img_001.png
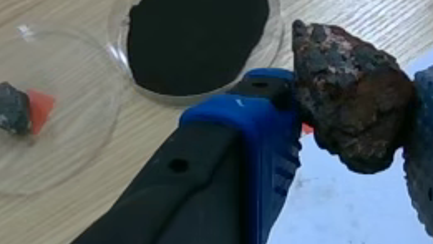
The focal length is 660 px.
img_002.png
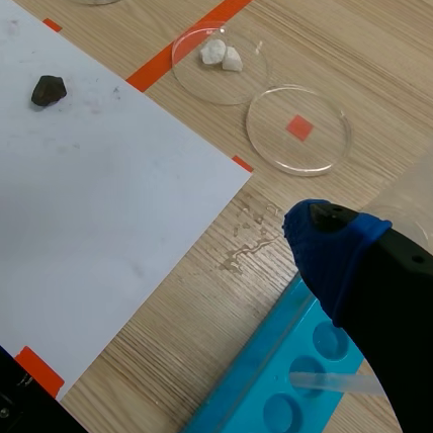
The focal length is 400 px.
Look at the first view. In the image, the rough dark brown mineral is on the right.
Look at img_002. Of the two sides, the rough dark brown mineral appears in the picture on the left.
